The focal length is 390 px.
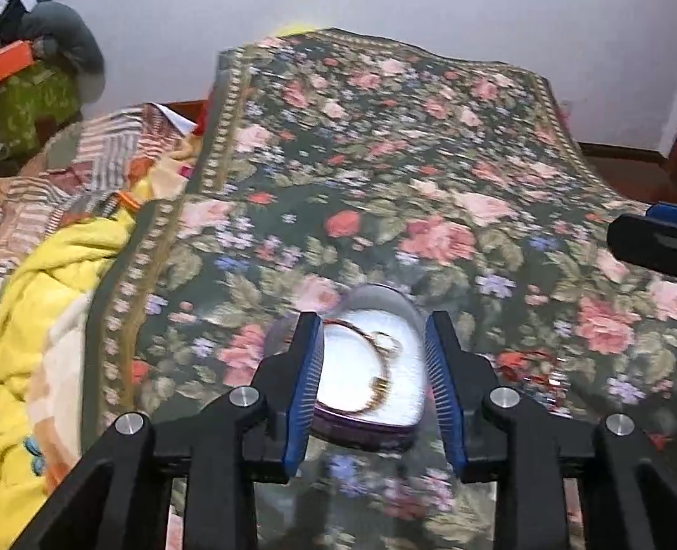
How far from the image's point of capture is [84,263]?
0.373m

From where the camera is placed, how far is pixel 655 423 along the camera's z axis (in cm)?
18.8

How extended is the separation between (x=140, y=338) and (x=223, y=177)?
30.7 cm

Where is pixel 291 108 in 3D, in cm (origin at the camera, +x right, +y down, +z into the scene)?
(-8.2, -27.2, 60.0)

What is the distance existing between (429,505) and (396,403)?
6.4 cm

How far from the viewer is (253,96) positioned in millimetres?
586

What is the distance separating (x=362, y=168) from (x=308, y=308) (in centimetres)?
26.8

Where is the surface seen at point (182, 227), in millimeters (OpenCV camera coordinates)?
(-143, -40, 334)

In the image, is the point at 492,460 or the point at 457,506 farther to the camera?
the point at 457,506

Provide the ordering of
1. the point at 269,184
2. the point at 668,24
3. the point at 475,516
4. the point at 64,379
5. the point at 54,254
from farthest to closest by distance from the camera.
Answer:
the point at 668,24 → the point at 269,184 → the point at 54,254 → the point at 64,379 → the point at 475,516

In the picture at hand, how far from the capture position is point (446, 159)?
0.463 metres

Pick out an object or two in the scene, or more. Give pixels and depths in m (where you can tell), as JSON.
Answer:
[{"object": "thin gold bangle", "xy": [375, 369]}, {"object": "woven floral bedspread", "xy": [438, 172]}, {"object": "oval purple tin", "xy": [368, 432], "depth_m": 0.197}]

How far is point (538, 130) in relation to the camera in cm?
70.5

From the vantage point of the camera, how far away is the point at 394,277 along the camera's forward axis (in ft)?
0.939

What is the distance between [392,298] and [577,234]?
19.6 cm

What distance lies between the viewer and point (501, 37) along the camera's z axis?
131.2 cm

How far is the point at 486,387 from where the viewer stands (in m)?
0.082

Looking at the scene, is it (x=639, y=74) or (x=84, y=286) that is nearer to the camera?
(x=84, y=286)
